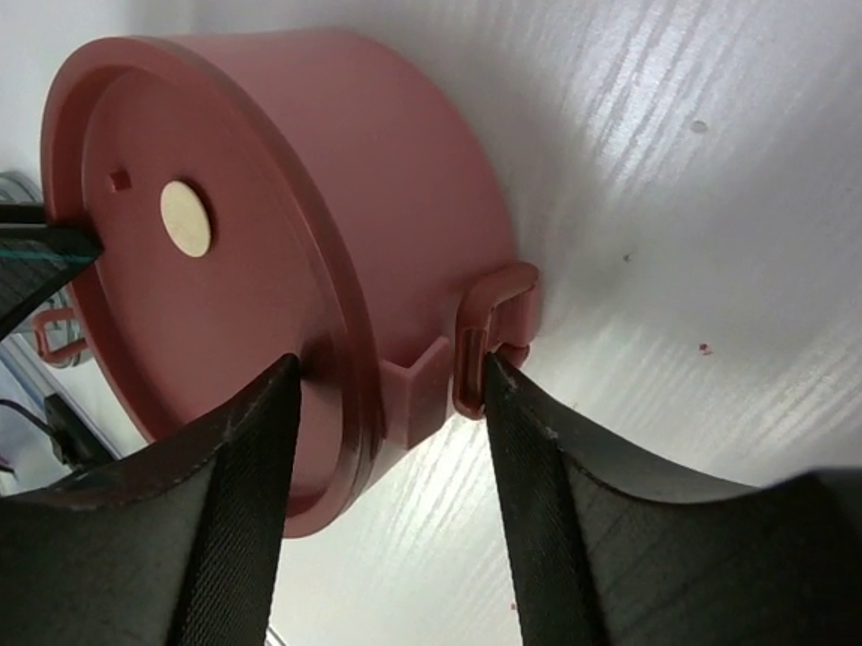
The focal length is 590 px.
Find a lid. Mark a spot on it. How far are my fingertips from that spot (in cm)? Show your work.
Where the fingertips would meet: pixel (390, 369), depth ≈ 14.9 cm
Lid: pixel (223, 274), depth ≈ 15.6 cm
Forward = object depth − fingertip depth = 15.6 − 14.9 = 0.7 cm
Right of the fingertips ≈ -4.5 cm
Down from the fingertips ≈ -2.4 cm
Distance = √(forward² + right² + down²) = √(0.7² + (-4.5)² + (-2.4)²) = 5.1 cm
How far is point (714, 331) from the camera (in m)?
0.14
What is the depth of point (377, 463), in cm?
13.9
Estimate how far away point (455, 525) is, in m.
0.23
